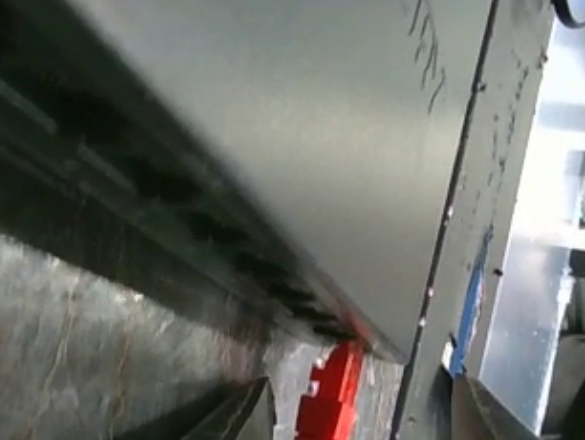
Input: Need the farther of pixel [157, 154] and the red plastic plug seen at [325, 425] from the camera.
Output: From the camera's viewpoint, the farther of pixel [157, 154] and the red plastic plug seen at [325, 425] is the red plastic plug seen at [325, 425].
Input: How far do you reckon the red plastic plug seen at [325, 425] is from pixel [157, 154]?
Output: The segment joining the red plastic plug seen at [325, 425] and pixel [157, 154] has a length of 94 mm.
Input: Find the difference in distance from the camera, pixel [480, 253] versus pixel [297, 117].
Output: The difference in camera distance, pixel [480, 253] minus pixel [297, 117], is 249 mm.
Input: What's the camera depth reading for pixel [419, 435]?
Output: The distance from the camera to pixel [419, 435] comes out to 281 mm.
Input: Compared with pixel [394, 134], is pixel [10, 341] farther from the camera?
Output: No
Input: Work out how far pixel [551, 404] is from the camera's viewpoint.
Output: The camera is separated from pixel [551, 404] by 878 mm.
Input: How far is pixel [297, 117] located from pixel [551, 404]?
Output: Going straight from pixel [297, 117] to pixel [551, 404] covers 888 mm.
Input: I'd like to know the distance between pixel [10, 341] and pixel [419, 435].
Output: Straight-line distance, pixel [10, 341] to pixel [419, 435]: 216 mm.
